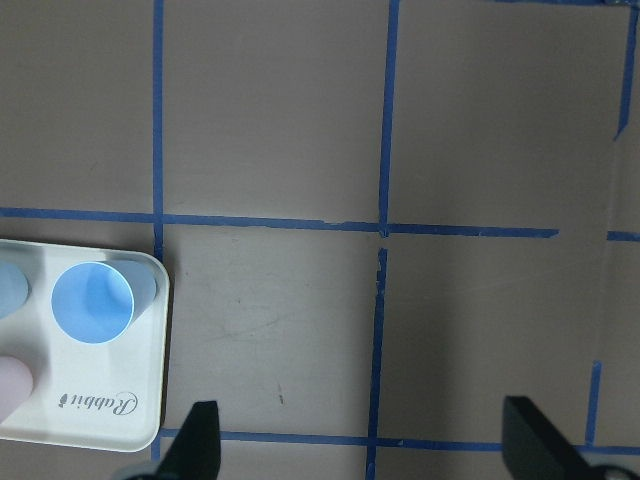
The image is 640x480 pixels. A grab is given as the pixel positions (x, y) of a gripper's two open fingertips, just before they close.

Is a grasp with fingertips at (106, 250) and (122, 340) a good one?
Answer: Yes

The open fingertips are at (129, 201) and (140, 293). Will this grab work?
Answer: No

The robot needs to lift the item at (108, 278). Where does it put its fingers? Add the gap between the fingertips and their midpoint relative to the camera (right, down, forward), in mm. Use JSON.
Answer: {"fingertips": [[91, 254], [136, 332]], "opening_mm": 90, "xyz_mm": [-211, 52, 469]}

